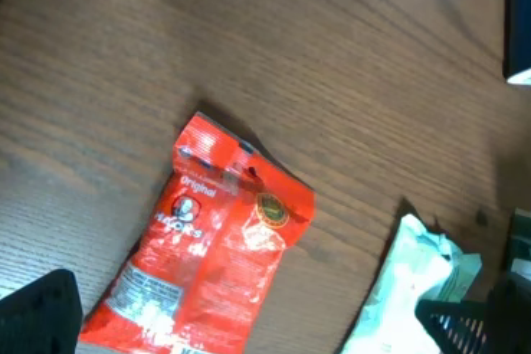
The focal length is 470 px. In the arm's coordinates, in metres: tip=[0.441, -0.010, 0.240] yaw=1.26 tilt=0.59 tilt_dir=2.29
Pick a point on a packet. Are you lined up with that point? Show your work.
Packet: at (176, 312)
Spot straight below the gripper: (164, 195)
Offset right in the image ≈ 0.009 m
Offset up in the image ≈ -0.075 m
Image right, in the arm's axes = (cos(yaw), sin(yaw)) = (cos(1.26), sin(1.26)) = (0.306, 0.952)
Image up, in the arm's axes = (-sin(yaw), cos(yaw)) = (-0.952, 0.306)
Move = offset right × image right + offset up × image up = 0.009 × (0.306, 0.952) + (-0.075) × (-0.952, 0.306) = (0.074, -0.014) m
Goal = tip + move = (0.441, -0.010) + (0.074, -0.014) = (0.515, -0.024) m
Distance to move = √(0.074² + (-0.014)²) = 0.075 m
Lined up (within 0.02 m)? 0.075 ≥ 0.02, so no
